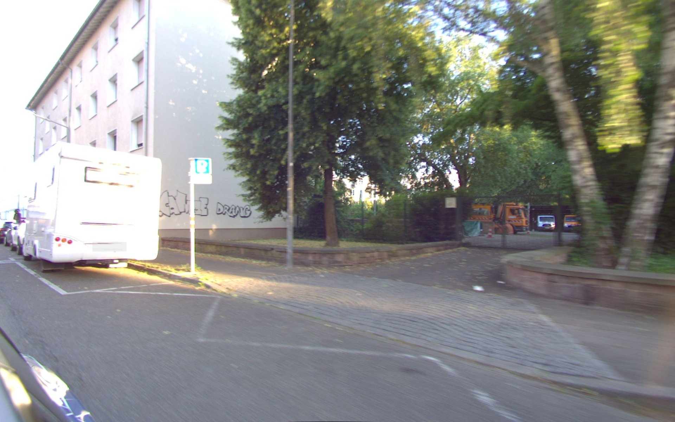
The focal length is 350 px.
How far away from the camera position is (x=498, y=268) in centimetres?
890

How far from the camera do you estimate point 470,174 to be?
30.8 metres

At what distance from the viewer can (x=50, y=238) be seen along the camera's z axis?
805cm

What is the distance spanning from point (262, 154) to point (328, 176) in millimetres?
2853

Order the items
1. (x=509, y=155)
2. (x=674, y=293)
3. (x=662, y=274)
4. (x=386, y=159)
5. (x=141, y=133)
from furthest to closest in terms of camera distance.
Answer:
(x=509, y=155)
(x=141, y=133)
(x=386, y=159)
(x=662, y=274)
(x=674, y=293)

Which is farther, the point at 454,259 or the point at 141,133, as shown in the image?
the point at 141,133

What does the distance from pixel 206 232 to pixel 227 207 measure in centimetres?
172

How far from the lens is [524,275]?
21.1ft

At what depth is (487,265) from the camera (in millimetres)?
9656

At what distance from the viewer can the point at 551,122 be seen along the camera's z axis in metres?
17.4

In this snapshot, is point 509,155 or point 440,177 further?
point 440,177

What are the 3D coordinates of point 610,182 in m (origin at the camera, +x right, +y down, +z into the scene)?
(8.60, -0.82, 10.83)

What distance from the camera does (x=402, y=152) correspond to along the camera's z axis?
40.5ft

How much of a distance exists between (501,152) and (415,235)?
1813cm

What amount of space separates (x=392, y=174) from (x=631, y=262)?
29.5 ft

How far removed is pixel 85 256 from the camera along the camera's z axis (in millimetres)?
8367

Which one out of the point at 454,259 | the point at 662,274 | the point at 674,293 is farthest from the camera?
the point at 454,259

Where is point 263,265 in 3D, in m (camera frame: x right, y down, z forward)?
(-2.02, 1.60, 10.32)

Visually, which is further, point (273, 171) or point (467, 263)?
point (273, 171)

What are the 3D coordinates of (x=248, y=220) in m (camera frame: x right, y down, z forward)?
(-4.71, 0.56, 19.58)

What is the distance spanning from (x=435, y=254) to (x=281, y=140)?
6.53 meters

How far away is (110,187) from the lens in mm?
8911

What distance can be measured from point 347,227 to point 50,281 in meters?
13.5
